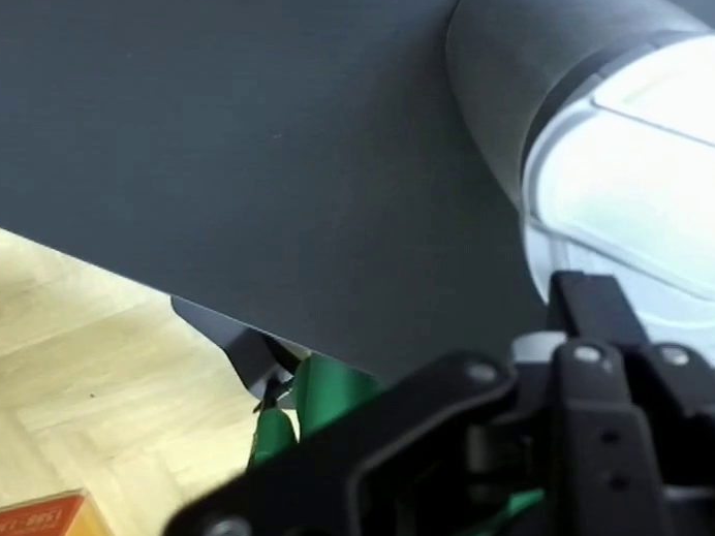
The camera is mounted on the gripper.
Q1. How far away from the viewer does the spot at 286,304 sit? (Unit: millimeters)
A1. I'd estimate 462 mm.

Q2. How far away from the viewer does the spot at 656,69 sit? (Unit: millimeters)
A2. I'd estimate 158 mm.

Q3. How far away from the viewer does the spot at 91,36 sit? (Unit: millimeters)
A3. I'd estimate 394 mm.

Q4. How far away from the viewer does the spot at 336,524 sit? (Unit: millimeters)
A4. I'd estimate 91 mm.

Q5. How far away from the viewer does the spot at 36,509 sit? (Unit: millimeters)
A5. I'd estimate 1502 mm.

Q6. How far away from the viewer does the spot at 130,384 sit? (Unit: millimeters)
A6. I'd estimate 1414 mm.

